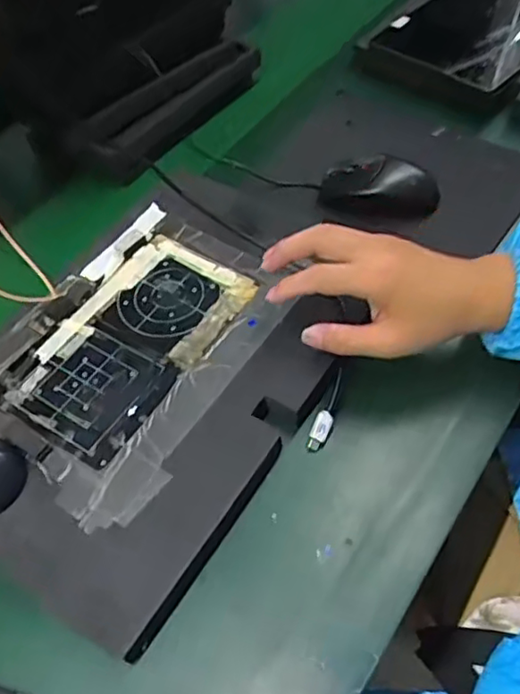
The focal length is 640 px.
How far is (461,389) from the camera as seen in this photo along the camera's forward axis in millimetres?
498

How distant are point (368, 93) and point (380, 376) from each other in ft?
1.173

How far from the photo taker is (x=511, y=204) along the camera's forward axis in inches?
23.92

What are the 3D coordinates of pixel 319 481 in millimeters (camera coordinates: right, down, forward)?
(44, 100, 469)

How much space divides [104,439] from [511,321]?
1.011 ft

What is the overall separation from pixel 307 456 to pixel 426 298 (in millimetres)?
145

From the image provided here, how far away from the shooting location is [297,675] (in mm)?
398

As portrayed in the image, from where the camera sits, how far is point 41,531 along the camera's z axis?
435mm

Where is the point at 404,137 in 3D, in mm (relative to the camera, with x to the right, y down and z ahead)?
(151, -219, 670)

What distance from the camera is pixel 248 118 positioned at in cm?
73.9

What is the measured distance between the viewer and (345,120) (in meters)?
0.671

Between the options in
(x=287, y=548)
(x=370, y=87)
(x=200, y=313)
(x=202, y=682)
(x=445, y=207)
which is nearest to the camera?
(x=202, y=682)

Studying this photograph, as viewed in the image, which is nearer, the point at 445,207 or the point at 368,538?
the point at 368,538

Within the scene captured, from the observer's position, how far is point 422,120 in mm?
687

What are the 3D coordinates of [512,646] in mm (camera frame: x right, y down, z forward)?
(186, 220, 461)

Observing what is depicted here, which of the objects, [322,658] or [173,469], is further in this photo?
[173,469]

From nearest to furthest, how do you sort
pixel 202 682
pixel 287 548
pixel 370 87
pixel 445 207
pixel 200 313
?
pixel 202 682 → pixel 287 548 → pixel 200 313 → pixel 445 207 → pixel 370 87

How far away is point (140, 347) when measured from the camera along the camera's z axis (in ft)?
1.727

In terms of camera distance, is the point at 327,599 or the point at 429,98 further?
the point at 429,98

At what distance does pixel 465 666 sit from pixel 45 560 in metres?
0.369

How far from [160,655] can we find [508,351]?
1.064ft

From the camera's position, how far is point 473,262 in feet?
1.553

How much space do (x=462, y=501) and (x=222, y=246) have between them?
0.974 ft
